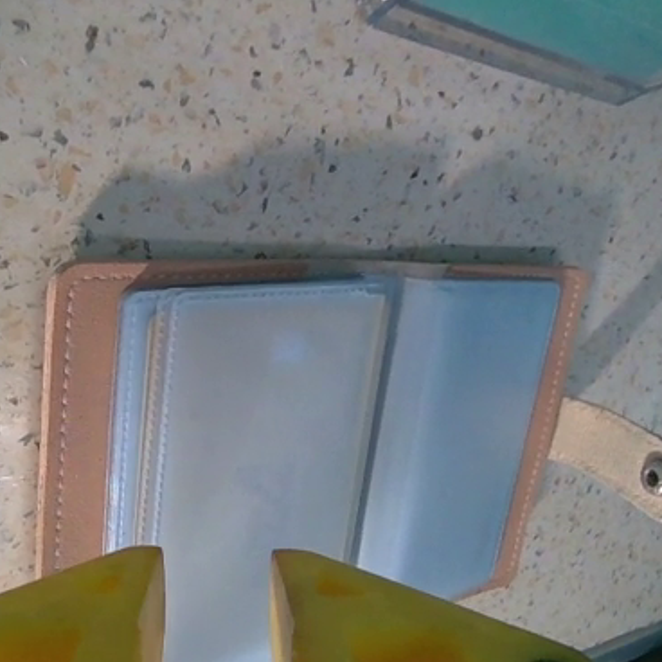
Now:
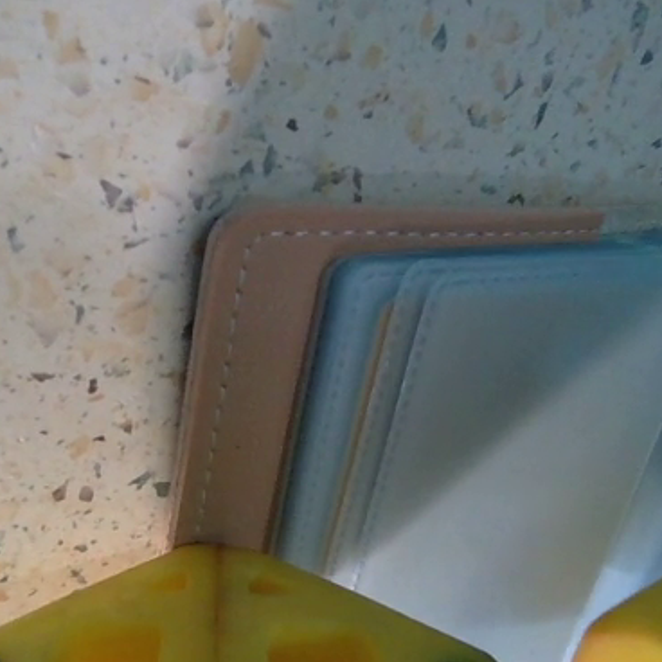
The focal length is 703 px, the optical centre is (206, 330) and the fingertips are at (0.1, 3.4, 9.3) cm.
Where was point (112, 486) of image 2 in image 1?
[7, 442]
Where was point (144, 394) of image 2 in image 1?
[24, 379]
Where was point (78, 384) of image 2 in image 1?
out of view
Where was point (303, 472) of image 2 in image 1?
[118, 434]
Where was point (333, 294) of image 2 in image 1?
[121, 313]
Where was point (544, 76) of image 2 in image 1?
[261, 182]
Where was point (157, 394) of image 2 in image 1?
[32, 380]
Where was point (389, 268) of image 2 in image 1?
[152, 295]
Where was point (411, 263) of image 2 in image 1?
[166, 291]
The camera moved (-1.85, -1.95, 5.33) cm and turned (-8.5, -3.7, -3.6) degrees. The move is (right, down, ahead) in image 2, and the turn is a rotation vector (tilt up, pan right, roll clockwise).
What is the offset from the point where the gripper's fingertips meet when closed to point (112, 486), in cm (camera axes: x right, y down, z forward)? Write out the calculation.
Match in image 1: (7, 442)
Lens distortion: small
With the camera's turn undone = (7, 442) rotated by (8.5, 3.7, 3.6) degrees = (54, 325)
Shift in y = 325 - 486 = -161 px
Pixels from centre = 325 - 330 = -5 px
Depth = (focal length × move down - pixels from centre × move ahead) / shift = (703 × (-1.95) - (-5) × 5.33) / (-161) = (-1370.85 - (-26.65)) / (-161) = -1344.2 / (-161) = 8.3 cm
Right of the camera = (x - centre x) × depth / focal length = (112 - 206) × 8.3 / 703 = -1.1 cm
Down from the camera = (y - centre y) × depth / focal length = (486 - 330) × 8.3 / 703 = 1.8 cm
From the fingertips = (right, down, depth) - fingertips = (-1.1, 1.8, 8.3) - (0.1, 3.4, 9.3) = (-1.2, -1.6, -1.0) cm
Between the fingers? no
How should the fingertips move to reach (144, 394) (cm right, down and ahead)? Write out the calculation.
Match in image 1: (24, 379)
Lens distortion: small
With the camera's turn undone = (24, 379) rotated by (8.5, 3.7, 3.6) degrees = (72, 265)
Shift in y = 265 - 394 = -129 px
Pixels from centre = 265 - 330 = -65 px
Depth = (focal length × move down - pixels from centre × move ahead) / shift = (703 × (-1.95) - (-65) × 5.33) / (-129) = (-1370.85 - (-346.45)) / (-129) = -1024.4 / (-129) = 7.9 cm
Right of the camera = (x - centre x) × depth / focal length = (144 - 206) × 7.9 / 703 = -0.7 cm
Down from the camera = (y - centre y) × depth / focal length = (394 - 330) × 7.9 / 703 = 0.7 cm
From the fingertips = (right, down, depth) - fingertips = (-0.7, 0.7, 7.9) - (0.1, 3.4, 9.3) = (-0.8, -2.7, -1.4) cm
Between the fingers? no
